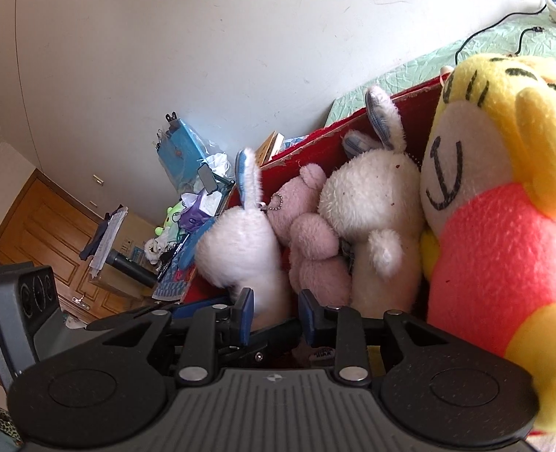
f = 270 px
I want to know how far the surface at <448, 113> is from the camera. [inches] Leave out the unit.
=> 4.0
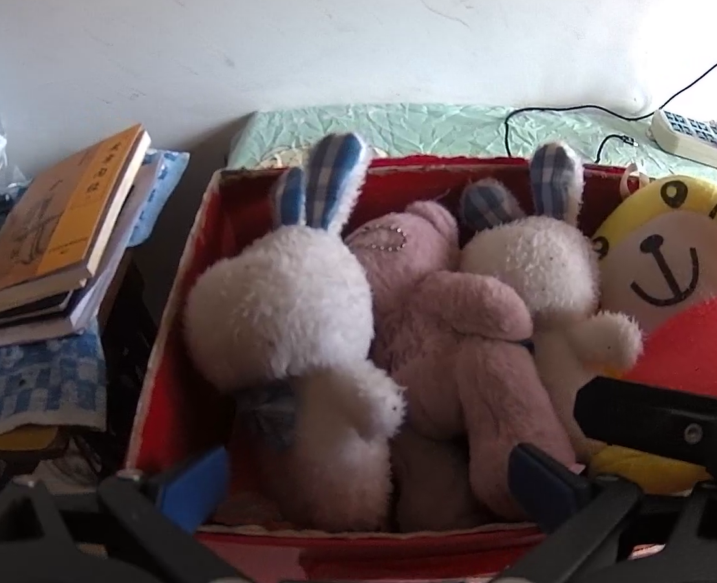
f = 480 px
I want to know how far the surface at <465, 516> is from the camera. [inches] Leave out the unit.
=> 6.6
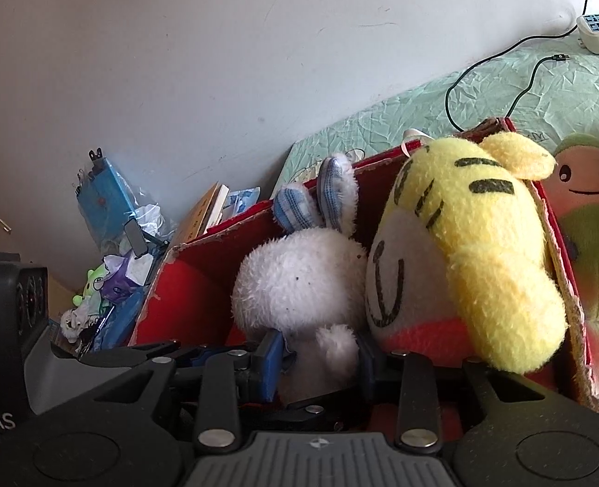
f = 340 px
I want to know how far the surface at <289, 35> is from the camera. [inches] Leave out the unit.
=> 19.4
